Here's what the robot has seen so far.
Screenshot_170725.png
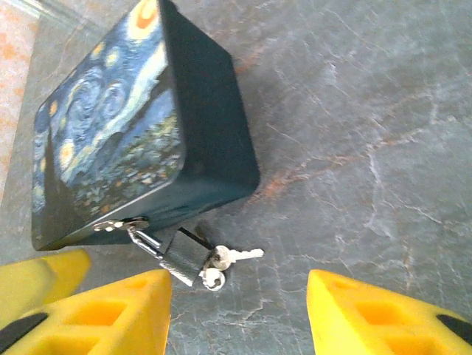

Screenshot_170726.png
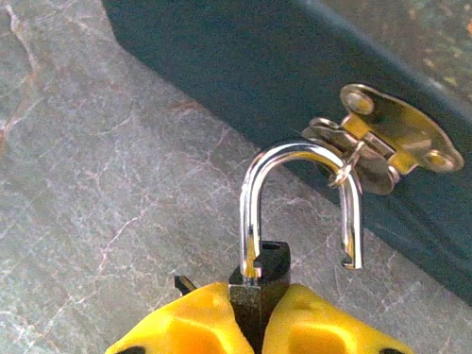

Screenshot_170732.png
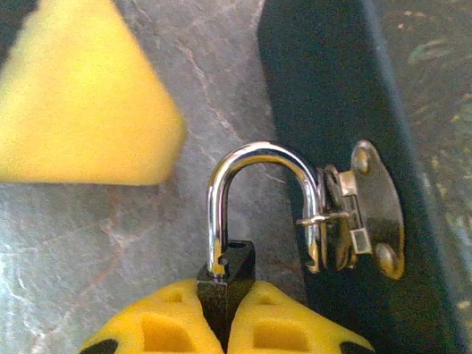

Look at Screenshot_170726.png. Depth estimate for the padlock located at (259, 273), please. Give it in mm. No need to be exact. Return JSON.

{"result_mm": 82}

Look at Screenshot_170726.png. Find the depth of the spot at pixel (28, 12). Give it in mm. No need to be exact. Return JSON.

{"result_mm": 123}

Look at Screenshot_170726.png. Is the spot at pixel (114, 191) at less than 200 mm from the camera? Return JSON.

{"result": true}

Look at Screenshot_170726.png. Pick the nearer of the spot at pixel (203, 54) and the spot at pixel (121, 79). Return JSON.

{"result": "spot at pixel (203, 54)"}

